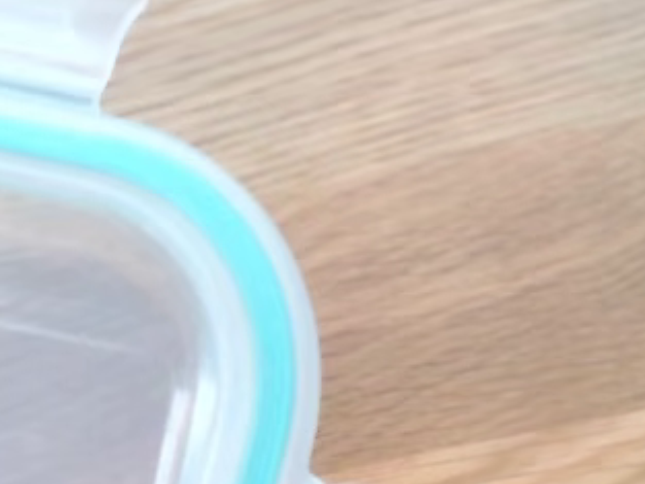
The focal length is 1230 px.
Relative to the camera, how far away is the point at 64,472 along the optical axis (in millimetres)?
226

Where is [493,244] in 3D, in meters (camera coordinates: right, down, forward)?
(0.031, 0.000, 0.231)

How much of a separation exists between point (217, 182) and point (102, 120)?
25 millimetres

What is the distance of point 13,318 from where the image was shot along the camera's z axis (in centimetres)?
22.9

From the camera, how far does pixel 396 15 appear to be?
0.237 meters

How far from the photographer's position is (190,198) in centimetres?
23.2

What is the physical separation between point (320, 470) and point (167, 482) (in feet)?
0.092

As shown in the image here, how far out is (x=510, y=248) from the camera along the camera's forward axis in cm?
23.1

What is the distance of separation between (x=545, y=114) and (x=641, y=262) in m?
0.032

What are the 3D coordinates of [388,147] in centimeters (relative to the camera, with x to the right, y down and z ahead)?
(1.2, -1.8, 23.5)

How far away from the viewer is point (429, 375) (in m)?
0.229

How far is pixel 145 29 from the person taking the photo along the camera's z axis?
24.0cm

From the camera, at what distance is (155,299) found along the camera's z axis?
23.0cm

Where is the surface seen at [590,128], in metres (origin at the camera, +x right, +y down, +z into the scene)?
(0.049, -0.021, 0.233)

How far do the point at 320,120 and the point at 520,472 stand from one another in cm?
7.4

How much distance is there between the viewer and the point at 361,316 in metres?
0.231

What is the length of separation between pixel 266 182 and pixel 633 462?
0.271 ft
